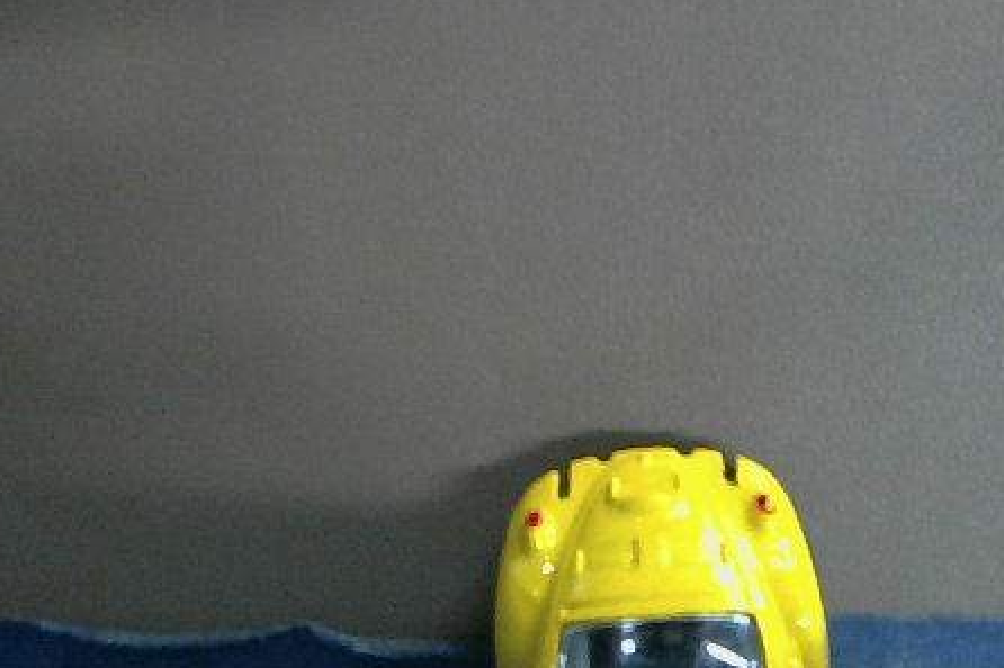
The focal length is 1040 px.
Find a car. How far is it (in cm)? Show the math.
Pixel: (658, 592)
Edges: (496, 594), (820, 594)
Size in the image = 820 − 496 = 324 px
True size ≈ 4.5 cm
Depth = focal length × true size / size in the image = 1040 × 4.5 / 324 = 14.4 cm
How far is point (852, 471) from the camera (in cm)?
16.4
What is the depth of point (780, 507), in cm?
14.9
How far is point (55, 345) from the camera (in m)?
0.169
